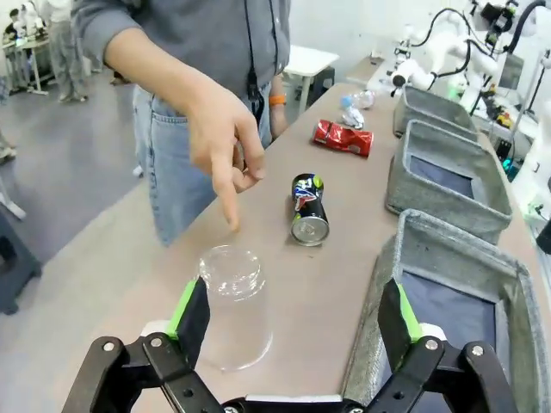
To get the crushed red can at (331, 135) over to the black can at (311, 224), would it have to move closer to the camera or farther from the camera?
Closer.

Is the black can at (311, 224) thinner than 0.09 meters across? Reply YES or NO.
YES.

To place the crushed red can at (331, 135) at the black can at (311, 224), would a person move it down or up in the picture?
Down.

